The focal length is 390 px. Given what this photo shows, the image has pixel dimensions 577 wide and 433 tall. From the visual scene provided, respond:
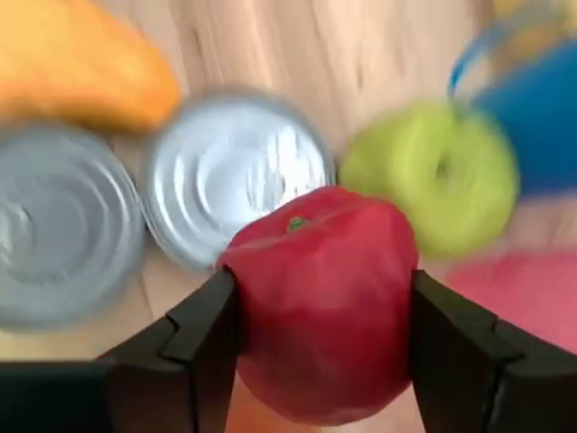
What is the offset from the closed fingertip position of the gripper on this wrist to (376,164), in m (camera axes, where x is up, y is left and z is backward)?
(0.041, -0.029, -0.055)

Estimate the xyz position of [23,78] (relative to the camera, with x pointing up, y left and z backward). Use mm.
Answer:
(56, 108, -157)

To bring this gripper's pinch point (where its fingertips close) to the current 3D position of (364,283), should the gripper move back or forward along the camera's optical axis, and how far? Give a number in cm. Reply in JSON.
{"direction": "back", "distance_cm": 2.0}

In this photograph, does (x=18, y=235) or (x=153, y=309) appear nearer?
(x=18, y=235)

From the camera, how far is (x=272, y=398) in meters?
0.10

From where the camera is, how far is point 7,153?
16.4cm

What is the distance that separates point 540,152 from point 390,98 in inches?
3.28

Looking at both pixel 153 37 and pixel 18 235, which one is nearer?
pixel 18 235

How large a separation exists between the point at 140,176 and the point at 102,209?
0.85 inches

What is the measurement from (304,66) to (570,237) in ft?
0.61

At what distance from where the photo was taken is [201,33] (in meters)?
0.21

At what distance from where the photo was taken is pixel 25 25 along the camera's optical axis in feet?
0.51

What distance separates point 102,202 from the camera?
16.8 cm

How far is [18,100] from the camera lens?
0.524 feet

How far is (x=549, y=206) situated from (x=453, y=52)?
0.11 metres

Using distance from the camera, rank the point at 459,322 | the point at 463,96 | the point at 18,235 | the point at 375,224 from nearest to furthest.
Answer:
the point at 459,322 → the point at 375,224 → the point at 18,235 → the point at 463,96

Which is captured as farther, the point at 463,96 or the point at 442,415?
the point at 463,96

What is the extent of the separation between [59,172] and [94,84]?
0.04 metres

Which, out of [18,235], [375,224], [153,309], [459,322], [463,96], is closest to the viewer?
[459,322]

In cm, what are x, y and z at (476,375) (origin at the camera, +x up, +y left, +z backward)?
(-2.7, -3.2, -6.7)

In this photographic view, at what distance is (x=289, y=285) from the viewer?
89mm

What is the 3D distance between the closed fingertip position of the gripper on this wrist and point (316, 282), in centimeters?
2.2

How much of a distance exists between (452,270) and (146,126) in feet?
0.57

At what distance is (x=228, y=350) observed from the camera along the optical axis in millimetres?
85

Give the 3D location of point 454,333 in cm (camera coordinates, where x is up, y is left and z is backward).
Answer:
(-2.2, -3.1, -7.2)

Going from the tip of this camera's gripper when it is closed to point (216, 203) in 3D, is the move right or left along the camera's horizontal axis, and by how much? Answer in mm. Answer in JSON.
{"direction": "left", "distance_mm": 40}

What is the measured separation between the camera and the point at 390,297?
0.09 metres
